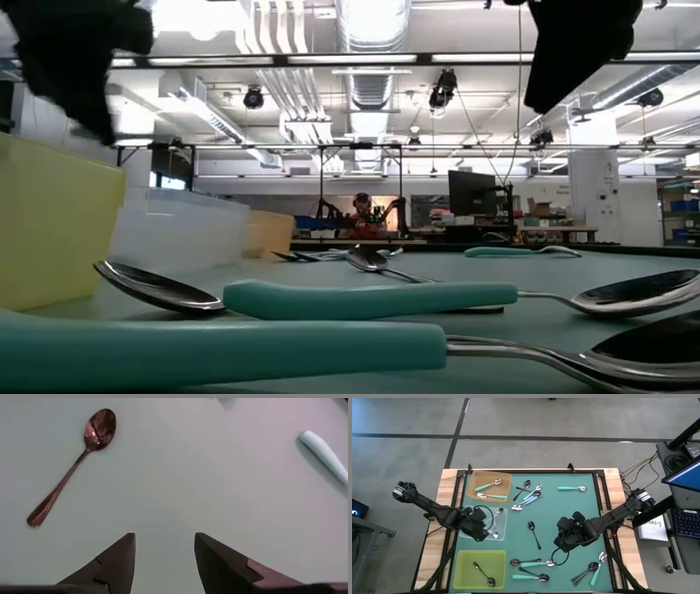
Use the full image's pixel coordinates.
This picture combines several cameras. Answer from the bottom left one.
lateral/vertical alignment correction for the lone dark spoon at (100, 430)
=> left by 3.0 in, up by 2.3 in
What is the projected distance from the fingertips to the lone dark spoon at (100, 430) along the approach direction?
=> approximately 7.4 in
